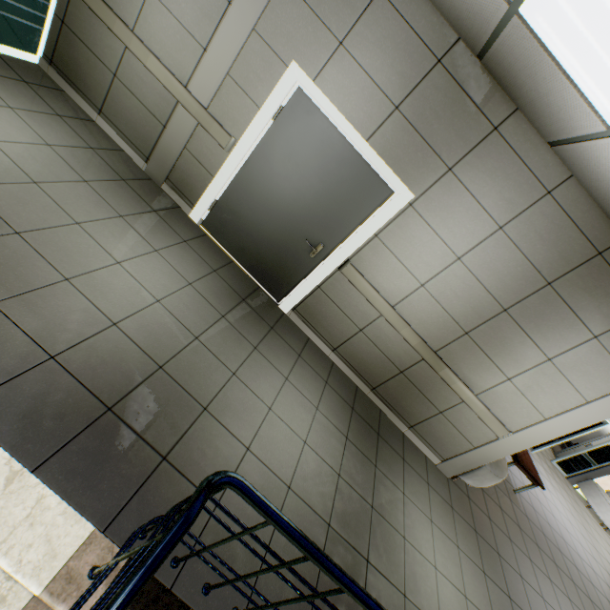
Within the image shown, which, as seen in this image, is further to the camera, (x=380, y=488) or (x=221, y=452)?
(x=380, y=488)

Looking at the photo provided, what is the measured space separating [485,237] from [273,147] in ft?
8.38

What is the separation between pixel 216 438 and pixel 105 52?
4547 millimetres

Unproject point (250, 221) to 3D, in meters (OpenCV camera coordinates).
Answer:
(-0.70, -1.07, 3.92)

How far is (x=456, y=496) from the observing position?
4449mm

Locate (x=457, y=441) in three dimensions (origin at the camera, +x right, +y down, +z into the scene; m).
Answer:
(2.18, 1.95, 4.36)

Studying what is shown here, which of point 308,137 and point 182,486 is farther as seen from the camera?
point 308,137

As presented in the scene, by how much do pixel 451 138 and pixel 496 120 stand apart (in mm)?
391

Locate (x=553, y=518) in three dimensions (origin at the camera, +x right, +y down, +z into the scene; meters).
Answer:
(5.41, 4.66, 6.64)

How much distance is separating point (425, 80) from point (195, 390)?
3.55 m

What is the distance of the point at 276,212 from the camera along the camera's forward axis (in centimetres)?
378

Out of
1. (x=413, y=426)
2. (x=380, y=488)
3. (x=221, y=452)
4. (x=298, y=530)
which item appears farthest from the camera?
(x=413, y=426)

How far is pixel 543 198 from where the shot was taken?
3000mm

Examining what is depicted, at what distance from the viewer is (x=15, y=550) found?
143 cm

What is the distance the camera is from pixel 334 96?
3156 millimetres

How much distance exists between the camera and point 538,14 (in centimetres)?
173

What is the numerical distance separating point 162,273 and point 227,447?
6.04 feet

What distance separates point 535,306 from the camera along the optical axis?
11.1 feet

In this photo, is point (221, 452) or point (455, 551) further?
point (455, 551)

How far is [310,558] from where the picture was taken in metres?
1.37

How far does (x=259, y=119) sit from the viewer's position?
11.2 feet

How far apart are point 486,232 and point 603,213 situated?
0.99 metres

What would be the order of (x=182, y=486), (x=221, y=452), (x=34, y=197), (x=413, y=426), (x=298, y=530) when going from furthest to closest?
(x=413, y=426)
(x=34, y=197)
(x=221, y=452)
(x=182, y=486)
(x=298, y=530)
